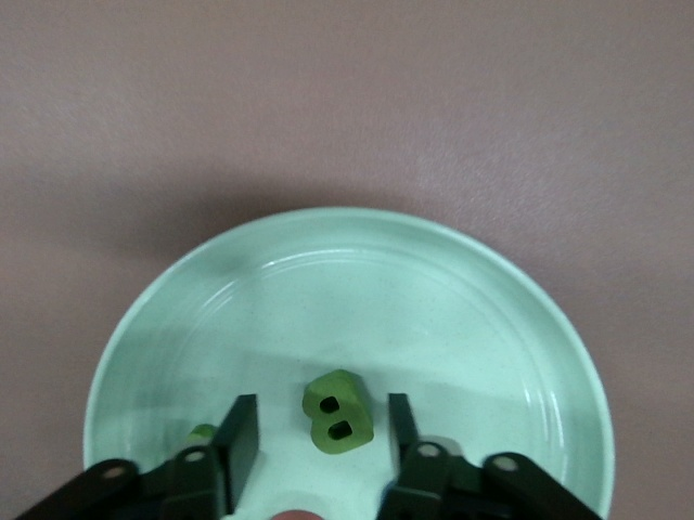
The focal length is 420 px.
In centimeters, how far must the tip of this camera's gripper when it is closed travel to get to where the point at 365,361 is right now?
2.7

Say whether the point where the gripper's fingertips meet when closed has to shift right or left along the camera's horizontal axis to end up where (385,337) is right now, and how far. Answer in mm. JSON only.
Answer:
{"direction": "right", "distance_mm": 25}

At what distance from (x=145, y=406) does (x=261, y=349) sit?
5.4 cm

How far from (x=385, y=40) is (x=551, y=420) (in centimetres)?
16.2

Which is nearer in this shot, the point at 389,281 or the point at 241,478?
the point at 241,478

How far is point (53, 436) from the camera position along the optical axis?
186mm

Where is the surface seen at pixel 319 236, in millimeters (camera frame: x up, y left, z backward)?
(9, 11, -159)

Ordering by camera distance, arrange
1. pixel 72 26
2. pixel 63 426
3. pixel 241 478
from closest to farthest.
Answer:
pixel 241 478 < pixel 72 26 < pixel 63 426

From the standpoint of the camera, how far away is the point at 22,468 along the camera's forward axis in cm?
18.9

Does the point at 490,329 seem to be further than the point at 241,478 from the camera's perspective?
Yes

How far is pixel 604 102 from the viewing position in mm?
158

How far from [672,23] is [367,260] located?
0.466 ft

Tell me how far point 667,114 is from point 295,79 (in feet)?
0.47

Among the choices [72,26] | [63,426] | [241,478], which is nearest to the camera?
[241,478]

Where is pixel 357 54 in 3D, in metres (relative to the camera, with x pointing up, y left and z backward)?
(0.079, -0.003, -0.159)

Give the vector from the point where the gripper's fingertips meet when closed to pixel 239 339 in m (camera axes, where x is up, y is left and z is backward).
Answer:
(0.027, 0.035, -0.010)

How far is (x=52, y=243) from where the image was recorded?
174mm

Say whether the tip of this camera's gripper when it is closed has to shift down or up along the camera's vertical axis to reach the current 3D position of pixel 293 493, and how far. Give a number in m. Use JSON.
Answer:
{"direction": "down", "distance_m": 0.041}

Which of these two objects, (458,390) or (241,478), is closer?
(241,478)

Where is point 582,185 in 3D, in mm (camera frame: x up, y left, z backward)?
(30, -91, -162)

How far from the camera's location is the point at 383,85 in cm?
16.0

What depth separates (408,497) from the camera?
0.09 m

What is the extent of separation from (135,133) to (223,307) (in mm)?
78

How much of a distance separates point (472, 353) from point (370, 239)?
0.06 m

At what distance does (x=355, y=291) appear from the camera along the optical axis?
0.17m

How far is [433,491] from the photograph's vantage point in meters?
0.09

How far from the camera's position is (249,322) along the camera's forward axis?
17.2 cm
